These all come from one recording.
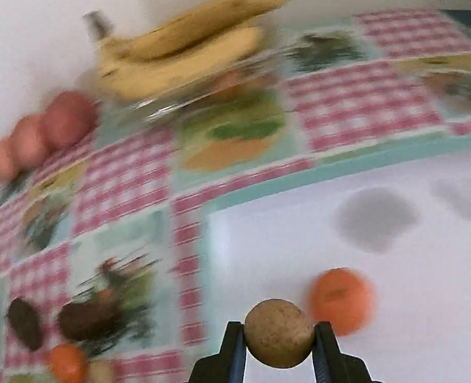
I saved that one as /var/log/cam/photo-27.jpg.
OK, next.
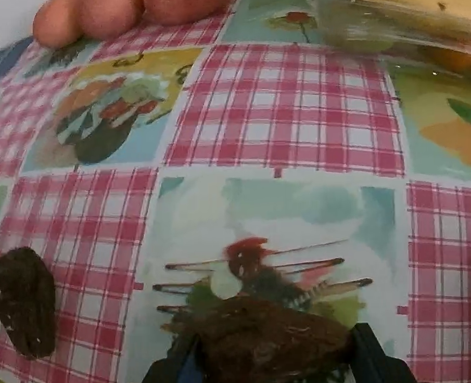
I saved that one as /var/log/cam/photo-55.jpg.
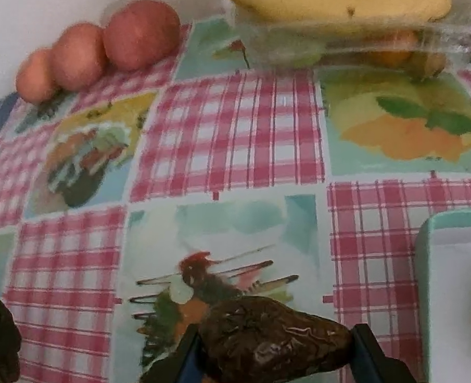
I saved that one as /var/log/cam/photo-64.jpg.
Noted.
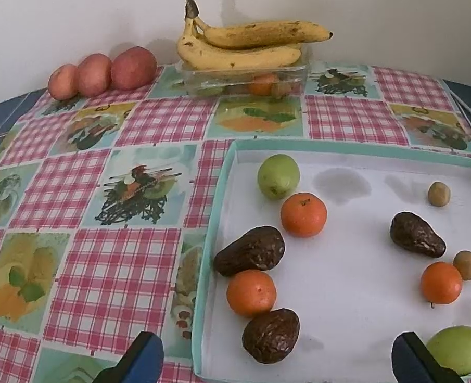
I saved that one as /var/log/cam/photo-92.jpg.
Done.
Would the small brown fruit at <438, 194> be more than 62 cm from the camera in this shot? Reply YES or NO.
NO

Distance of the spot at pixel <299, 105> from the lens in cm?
41.2

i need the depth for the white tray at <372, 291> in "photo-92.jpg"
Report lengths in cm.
22.8

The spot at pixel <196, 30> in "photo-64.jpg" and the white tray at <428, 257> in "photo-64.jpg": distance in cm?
31.9

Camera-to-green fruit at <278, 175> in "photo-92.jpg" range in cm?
27.8

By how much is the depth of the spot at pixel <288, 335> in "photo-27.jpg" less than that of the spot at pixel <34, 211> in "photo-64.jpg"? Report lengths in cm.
13.2

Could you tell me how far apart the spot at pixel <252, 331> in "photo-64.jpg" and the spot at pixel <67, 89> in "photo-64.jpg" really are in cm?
33.3

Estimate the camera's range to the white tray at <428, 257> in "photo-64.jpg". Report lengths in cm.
10.5

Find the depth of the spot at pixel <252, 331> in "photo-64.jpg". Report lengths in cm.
9.7

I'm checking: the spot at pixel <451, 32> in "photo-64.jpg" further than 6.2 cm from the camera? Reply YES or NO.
YES

